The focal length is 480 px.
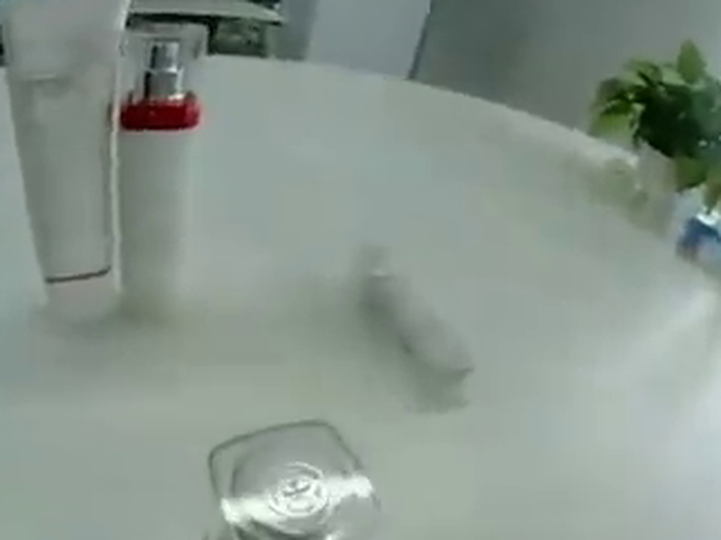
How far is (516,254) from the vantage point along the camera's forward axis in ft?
1.503

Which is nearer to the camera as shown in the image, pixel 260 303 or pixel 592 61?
pixel 260 303

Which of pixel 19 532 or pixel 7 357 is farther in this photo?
pixel 7 357

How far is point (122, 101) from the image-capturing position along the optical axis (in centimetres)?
19.0

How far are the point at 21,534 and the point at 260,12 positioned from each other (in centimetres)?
262.0

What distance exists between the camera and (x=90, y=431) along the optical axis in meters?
0.188

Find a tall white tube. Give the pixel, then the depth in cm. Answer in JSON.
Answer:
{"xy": [68, 144], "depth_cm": 18.3}

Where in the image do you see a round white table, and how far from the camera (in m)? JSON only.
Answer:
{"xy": [578, 346], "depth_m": 0.359}

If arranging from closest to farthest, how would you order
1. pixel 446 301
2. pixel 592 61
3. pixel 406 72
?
pixel 446 301 < pixel 592 61 < pixel 406 72

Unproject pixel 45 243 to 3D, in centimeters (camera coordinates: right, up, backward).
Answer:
(-16.1, 2.0, -20.7)

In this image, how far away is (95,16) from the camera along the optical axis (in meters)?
0.163

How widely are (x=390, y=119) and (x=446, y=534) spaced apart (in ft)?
2.162

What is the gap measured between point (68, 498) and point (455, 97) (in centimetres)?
115.6

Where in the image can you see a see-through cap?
[285,518]

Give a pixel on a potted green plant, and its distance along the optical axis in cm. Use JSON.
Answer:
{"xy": [679, 124], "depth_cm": 74.6}

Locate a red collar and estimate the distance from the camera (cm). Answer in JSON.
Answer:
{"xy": [162, 115], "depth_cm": 19.5}

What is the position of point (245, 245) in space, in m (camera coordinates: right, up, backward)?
(-0.085, 0.019, -0.345)

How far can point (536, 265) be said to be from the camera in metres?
0.454

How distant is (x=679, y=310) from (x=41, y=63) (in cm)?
65.5

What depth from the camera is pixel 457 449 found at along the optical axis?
240 millimetres

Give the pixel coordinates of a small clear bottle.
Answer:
(417, 321)

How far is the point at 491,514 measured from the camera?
0.692 feet

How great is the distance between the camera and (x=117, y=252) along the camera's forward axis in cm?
23.3
